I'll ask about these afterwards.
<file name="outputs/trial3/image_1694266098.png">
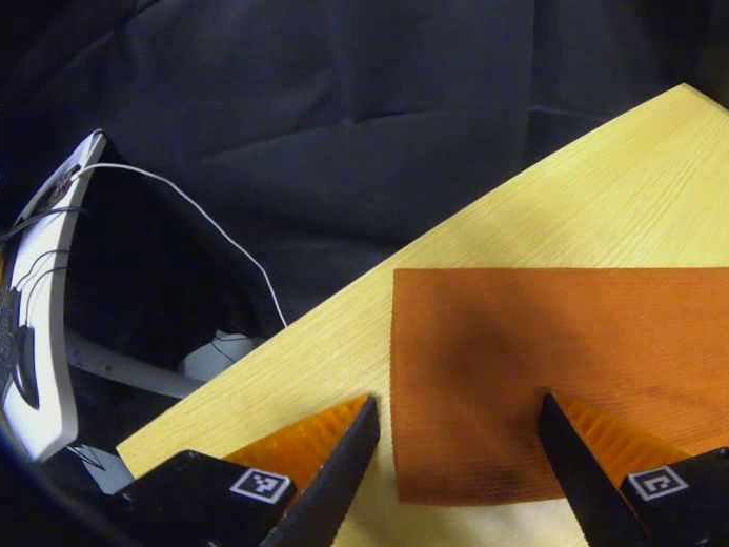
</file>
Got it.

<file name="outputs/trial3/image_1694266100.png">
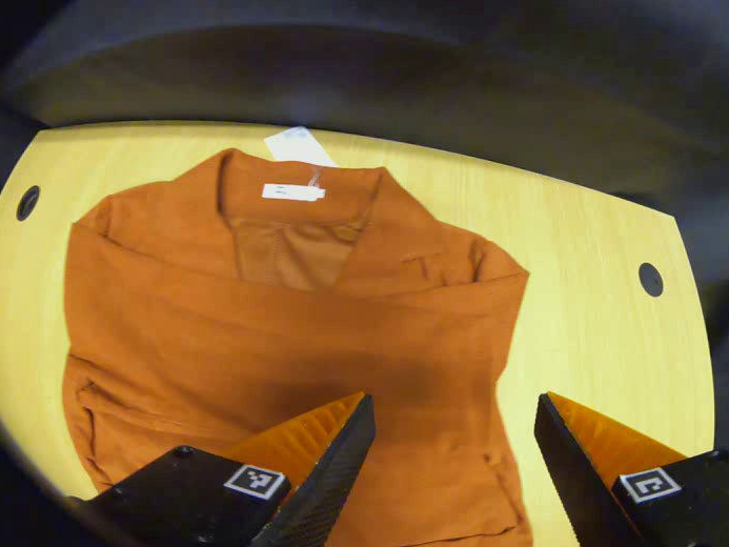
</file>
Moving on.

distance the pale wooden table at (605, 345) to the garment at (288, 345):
28.0cm
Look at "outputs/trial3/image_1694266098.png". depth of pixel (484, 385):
12.9cm
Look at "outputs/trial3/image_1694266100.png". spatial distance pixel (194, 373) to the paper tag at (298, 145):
24.4cm
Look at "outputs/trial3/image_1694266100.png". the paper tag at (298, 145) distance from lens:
30.8cm
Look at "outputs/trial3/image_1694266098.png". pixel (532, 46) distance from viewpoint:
31.1cm
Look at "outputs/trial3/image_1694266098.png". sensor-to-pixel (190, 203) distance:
56.8cm
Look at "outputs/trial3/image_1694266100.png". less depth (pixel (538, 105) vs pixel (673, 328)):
Pixel (538, 105)
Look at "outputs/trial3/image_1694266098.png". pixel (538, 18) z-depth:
27.0cm
